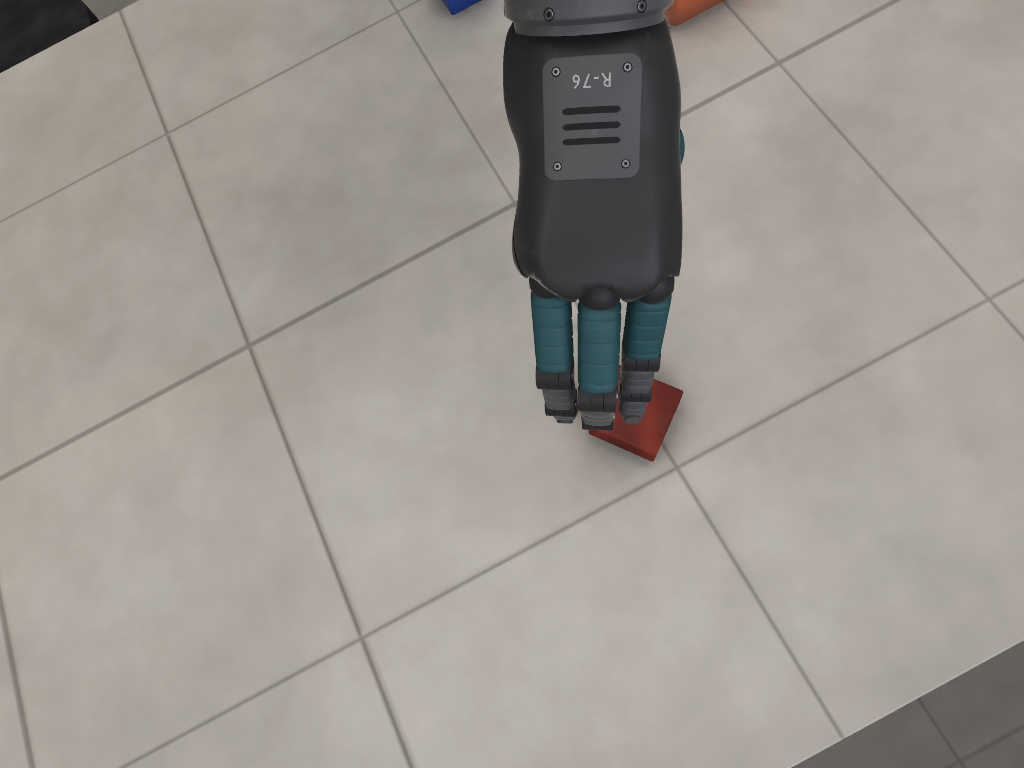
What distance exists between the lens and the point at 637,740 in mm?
472

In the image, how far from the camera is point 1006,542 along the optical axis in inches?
18.70

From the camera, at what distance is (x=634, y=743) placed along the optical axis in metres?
0.47

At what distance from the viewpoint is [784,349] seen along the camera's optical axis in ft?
1.78

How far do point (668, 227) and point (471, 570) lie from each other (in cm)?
37.6

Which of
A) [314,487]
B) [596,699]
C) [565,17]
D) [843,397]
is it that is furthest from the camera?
[314,487]

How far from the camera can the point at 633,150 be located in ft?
0.73

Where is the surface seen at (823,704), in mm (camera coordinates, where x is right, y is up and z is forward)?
(229, -235, 461)

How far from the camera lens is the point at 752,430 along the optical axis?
0.53m

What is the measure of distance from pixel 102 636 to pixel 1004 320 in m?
0.82

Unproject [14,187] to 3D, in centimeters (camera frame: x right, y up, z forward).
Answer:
(-57.9, 22.9, 73.2)

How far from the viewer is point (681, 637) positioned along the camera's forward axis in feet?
1.60

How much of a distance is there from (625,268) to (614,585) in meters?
0.34

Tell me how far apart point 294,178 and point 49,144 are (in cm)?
32.7

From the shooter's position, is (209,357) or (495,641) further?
(209,357)

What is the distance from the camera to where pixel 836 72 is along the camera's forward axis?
616 millimetres

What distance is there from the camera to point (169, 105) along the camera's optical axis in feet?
2.41

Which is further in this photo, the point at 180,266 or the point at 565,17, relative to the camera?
the point at 180,266

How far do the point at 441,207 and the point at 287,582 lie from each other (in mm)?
384

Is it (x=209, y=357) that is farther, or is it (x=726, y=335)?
(x=209, y=357)

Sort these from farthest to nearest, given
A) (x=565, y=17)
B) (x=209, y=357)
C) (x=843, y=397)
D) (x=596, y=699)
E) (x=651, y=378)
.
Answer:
(x=209, y=357), (x=843, y=397), (x=596, y=699), (x=651, y=378), (x=565, y=17)

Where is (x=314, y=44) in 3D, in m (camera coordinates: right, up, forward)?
(-0.229, 0.394, 0.729)

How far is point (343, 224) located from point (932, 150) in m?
0.57
